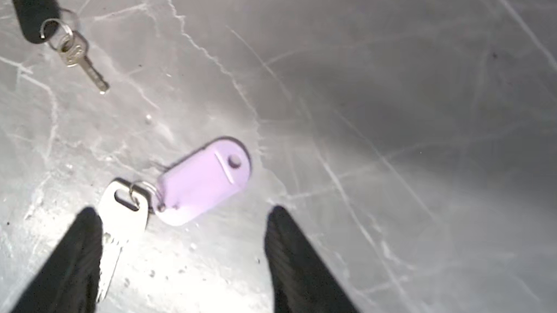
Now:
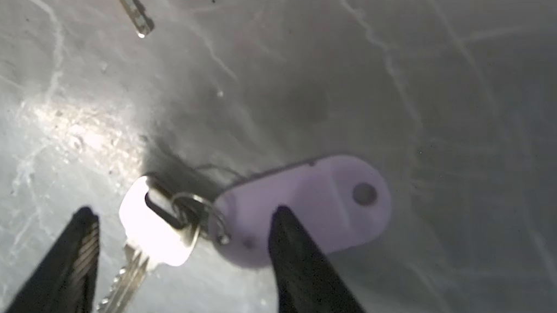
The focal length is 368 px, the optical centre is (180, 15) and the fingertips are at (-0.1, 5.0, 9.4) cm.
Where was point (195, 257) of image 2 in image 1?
[147, 228]
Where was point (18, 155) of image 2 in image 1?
[32, 187]
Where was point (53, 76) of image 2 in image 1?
[52, 129]
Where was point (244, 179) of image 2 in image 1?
[169, 168]
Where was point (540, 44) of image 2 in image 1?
[302, 59]
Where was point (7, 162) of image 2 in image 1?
[25, 194]
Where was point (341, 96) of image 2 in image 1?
[215, 106]
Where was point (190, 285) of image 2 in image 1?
[146, 250]
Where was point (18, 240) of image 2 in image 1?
[34, 250]
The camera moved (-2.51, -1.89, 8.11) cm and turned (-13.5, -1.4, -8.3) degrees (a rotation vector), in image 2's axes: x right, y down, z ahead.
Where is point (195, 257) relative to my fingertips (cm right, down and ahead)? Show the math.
In image 1: (147, 228)
Lens distortion: small
With the camera's turn undone = (147, 228) rotated by (13.5, 1.4, 8.3) degrees = (137, 119)
Shift in y = 119 - 257 = -138 px
Pixels from centre = 119 - 15 = 104 px
Depth = (focal length * move down - pixels from centre * move ahead) / shift = (368 * (-1.89) - 104 * 8.11) / (-138) = (-695.52 - 843.44) / (-138) = -1538.96 / (-138) = 11.2 cm
Right of the camera ~ 0.5 cm
Down from the camera ~ 6.9 cm
From the fingertips = (right, down, depth) - fingertips = (0.5, 6.9, 11.2) - (-0.1, 5.0, 9.4) = (0.6, 1.9, 1.8) cm
Would closing now pinch that exact spot? no
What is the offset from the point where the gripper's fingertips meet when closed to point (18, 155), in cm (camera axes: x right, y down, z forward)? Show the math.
In image 1: (32, 187)
Lens distortion: small
With the camera's turn undone = (32, 187) rotated by (13.5, 1.4, 8.3) degrees = (37, 69)
Shift in y = 69 - 155 = -86 px
Pixels from centre = 69 - 15 = 54 px
Depth = (focal length * move down - pixels from centre * move ahead) / shift = (368 * (-1.89) - 54 * 8.11) / (-86) = (-695.52 - 437.94) / (-86) = -1133.46 / (-86) = 13.2 cm
Right of the camera ~ -5.8 cm
Down from the camera ~ 4.7 cm
From the fingertips = (right, down, depth) - fingertips = (-5.8, 4.7, 13.2) - (-0.1, 5.0, 9.4) = (-5.7, -0.3, 3.8) cm
Would closing now pinch that exact spot? no
